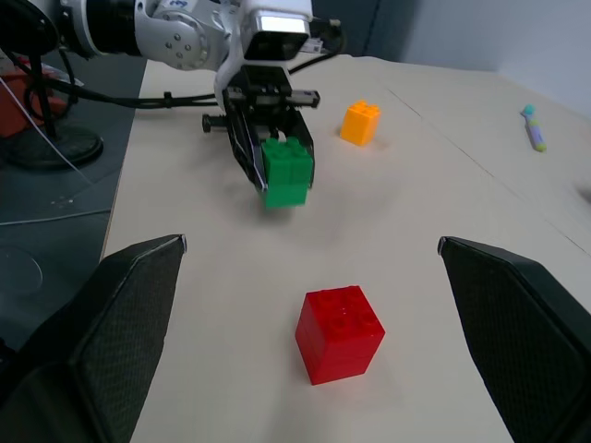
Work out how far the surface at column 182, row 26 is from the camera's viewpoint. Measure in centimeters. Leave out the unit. 30.1
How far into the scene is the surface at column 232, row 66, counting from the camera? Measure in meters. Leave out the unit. 0.284
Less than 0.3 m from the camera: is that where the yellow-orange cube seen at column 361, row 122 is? no
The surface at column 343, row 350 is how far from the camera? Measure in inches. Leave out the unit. 6.8
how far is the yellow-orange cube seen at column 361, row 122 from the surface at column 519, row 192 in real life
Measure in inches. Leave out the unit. 7.5
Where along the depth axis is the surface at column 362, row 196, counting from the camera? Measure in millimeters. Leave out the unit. 337
